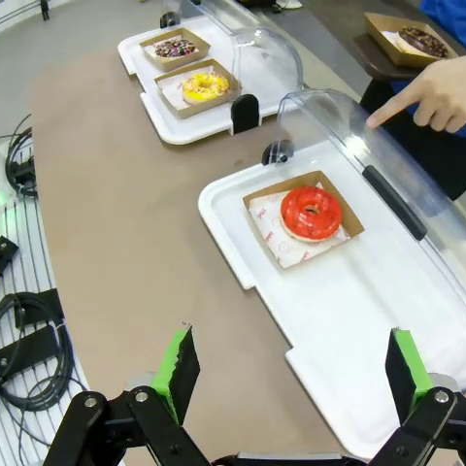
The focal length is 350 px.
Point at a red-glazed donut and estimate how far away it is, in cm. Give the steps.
Location: (311, 213)
Endpoints: (281, 214), (341, 214)
Apparent size = 341 - 281 = 60 px
Real size ≈ 9.0 cm
Depth = focal length · real size / apparent size = 350 · 9.0 / 60 = 52.5 cm
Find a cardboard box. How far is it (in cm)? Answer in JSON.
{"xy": [166, 63], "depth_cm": 68.5}
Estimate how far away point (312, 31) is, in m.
2.597
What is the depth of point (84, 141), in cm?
59.0
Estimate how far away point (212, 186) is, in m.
0.529
